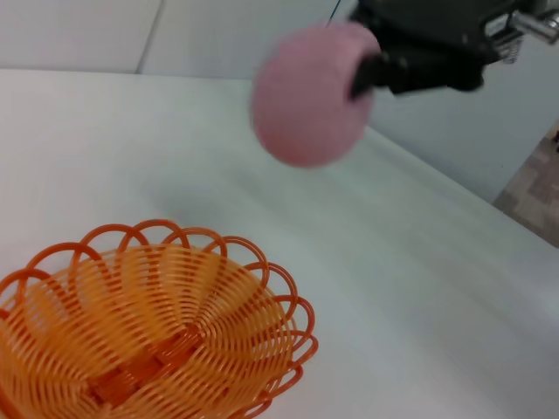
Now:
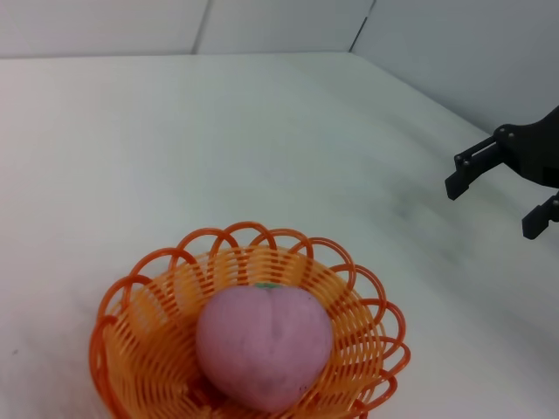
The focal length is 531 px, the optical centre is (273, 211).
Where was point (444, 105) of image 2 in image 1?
[386, 135]
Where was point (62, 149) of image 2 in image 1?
out of view
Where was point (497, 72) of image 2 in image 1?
[435, 104]
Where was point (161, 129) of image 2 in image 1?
[95, 144]
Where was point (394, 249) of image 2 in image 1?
[329, 265]
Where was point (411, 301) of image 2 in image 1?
[343, 316]
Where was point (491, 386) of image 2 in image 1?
[418, 398]
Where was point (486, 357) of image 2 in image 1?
[414, 370]
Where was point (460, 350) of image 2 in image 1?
[389, 363]
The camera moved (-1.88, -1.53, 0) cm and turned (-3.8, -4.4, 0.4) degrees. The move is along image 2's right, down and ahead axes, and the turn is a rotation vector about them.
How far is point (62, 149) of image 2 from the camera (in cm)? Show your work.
In image 1: out of view, so can't triangulate
Estimated depth ≈ 38.1 cm
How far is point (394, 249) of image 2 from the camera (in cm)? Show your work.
In image 1: (329, 265)
Lens distortion: small
Corrected for the turn = (329, 265) rotated by (3.8, 4.4, -0.4) degrees = (371, 229)
Disparity in x = 371 − 394 = -23 px
Pixels from centre = 371 − 273 = 98 px
Depth = (focal length × move right − pixels from centre × move ahead) ÷ disparity = (531 × (-1.88) − 98 × 0) ÷ (-23) = (-998.28 − 0) ÷ (-23) = -998.28 ÷ (-23) = 43.4 cm
